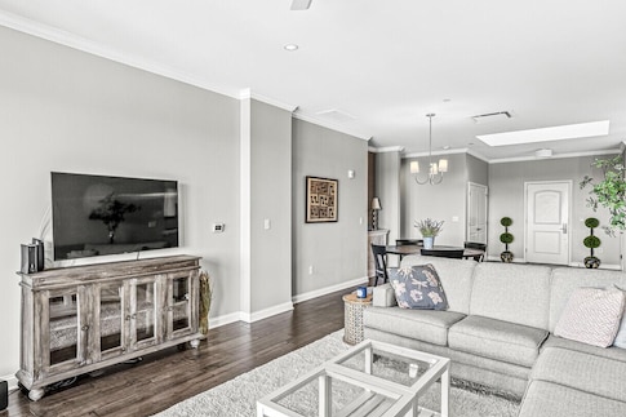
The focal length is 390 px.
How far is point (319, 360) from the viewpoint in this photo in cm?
324

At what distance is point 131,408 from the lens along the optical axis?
94.9 inches

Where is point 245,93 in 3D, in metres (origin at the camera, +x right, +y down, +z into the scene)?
(-0.77, -1.30, 4.45)

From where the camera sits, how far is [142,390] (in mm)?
2660

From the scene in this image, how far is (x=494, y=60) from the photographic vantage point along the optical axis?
3.73 meters

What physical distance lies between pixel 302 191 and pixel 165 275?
2669mm

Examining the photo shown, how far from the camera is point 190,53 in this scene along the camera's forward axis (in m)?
3.43

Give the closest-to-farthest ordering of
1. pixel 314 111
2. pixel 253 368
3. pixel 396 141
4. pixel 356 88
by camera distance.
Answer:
pixel 253 368
pixel 356 88
pixel 314 111
pixel 396 141

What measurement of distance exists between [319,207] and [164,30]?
11.0 ft

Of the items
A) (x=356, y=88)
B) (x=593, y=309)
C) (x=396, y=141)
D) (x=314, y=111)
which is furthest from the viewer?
(x=396, y=141)

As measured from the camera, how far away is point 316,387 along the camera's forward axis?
8.89ft

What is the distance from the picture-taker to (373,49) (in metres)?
3.45

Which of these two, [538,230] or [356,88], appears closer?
[356,88]

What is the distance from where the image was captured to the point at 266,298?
15.3 feet

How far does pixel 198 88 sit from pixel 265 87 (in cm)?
73

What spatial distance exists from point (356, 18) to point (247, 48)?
3.22 feet

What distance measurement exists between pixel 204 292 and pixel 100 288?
1.12 metres

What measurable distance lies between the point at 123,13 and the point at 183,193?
1.68 meters

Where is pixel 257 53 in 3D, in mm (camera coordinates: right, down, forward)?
(-496, -1353, 3465)

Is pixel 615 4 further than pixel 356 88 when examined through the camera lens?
No

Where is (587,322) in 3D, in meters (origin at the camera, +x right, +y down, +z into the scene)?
(1.72, 0.72, 2.56)

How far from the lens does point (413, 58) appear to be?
3664 mm

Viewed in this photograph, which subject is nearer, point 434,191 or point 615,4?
point 615,4
